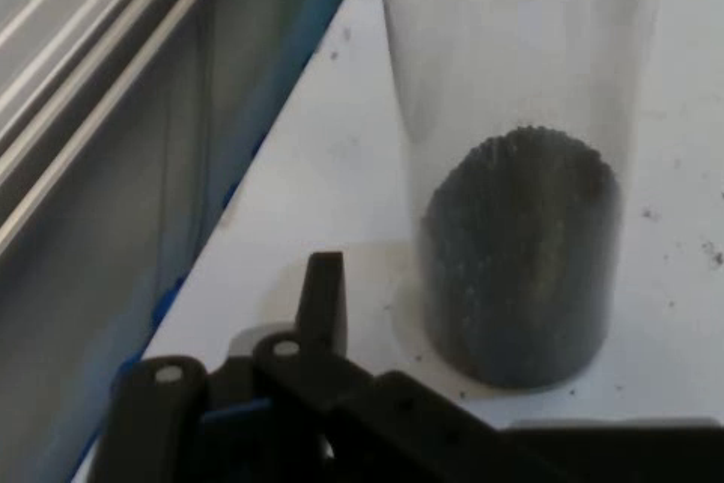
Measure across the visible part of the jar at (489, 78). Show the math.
True size ≈ 5.7 cm
Edge pixels: (395, 78), (638, 78)
Size in pixels = 638 − 395 = 243 px
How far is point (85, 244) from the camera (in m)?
0.63
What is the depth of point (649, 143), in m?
0.36
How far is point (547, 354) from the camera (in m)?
0.28
